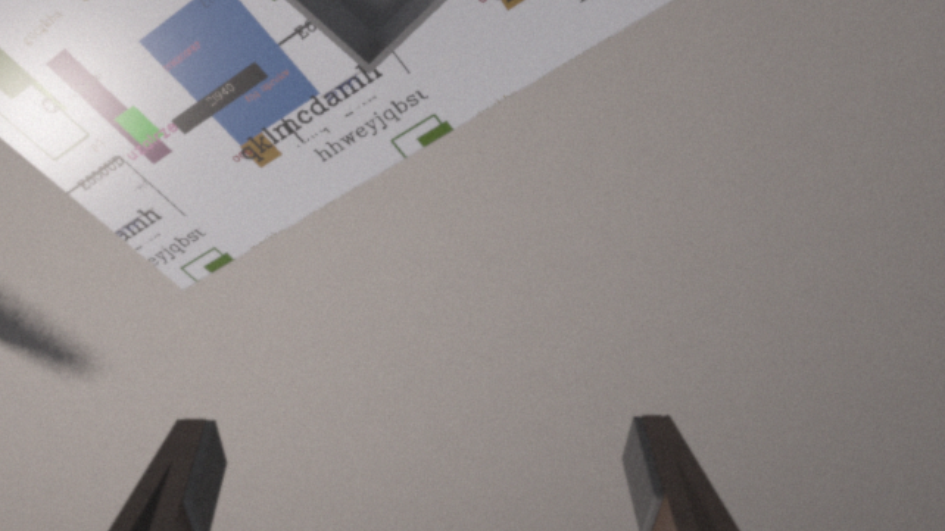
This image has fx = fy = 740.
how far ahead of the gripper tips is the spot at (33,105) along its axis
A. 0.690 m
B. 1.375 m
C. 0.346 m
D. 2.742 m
C
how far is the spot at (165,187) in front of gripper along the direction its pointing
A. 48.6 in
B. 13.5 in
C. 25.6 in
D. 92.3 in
B
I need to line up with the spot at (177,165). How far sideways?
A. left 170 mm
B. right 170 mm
A
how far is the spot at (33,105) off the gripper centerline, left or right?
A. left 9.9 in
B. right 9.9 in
A
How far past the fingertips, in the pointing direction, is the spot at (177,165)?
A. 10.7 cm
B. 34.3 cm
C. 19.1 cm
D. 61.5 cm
B
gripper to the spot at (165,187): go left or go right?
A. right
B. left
B
